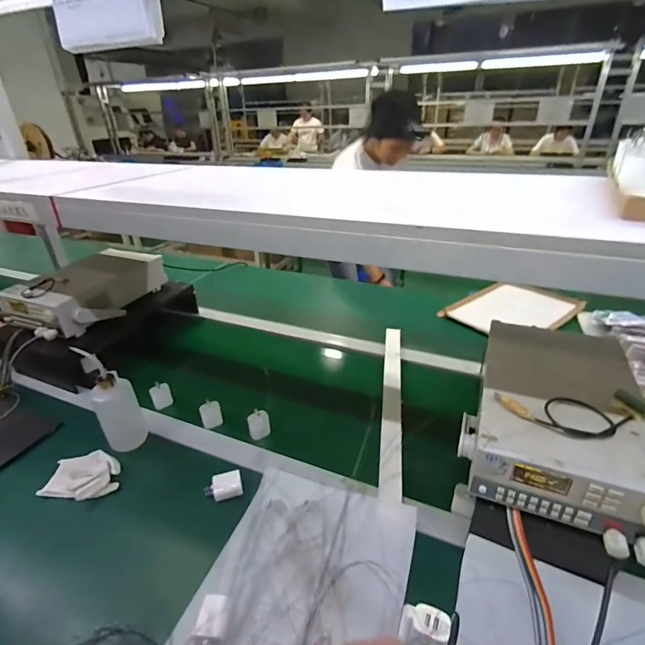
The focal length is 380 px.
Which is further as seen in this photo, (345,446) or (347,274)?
(347,274)

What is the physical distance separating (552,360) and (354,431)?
16.68 inches

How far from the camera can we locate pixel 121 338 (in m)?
1.03

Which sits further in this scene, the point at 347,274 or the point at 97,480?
the point at 347,274

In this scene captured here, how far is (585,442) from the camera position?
482 mm

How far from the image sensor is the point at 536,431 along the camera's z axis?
1.647 ft

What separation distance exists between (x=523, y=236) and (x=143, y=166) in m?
1.15

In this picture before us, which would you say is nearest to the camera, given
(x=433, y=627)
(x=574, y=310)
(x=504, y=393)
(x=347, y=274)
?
(x=433, y=627)

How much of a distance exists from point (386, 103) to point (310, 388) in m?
1.02

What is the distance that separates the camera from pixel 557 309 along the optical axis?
1180mm

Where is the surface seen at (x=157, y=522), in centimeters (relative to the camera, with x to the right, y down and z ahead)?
(-31.4, 38.1, 72.4)

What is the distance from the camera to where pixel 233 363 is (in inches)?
51.24

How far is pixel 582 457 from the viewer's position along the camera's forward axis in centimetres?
46.5

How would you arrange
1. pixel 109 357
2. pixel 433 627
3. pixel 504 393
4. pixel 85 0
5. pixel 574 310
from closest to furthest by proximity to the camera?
pixel 433 627 < pixel 504 393 < pixel 85 0 < pixel 109 357 < pixel 574 310

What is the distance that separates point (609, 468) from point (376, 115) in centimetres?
130.0

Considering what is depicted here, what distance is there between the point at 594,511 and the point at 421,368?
452mm

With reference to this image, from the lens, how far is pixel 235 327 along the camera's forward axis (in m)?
1.28

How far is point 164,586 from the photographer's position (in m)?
0.70

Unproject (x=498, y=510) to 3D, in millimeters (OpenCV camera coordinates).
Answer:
(238, 254, 515)

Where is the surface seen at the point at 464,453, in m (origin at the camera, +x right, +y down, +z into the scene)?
(0.199, 0.184, 0.531)

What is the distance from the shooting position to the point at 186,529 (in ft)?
2.44

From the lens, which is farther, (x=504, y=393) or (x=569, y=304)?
(x=569, y=304)

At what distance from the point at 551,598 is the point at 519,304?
0.90m
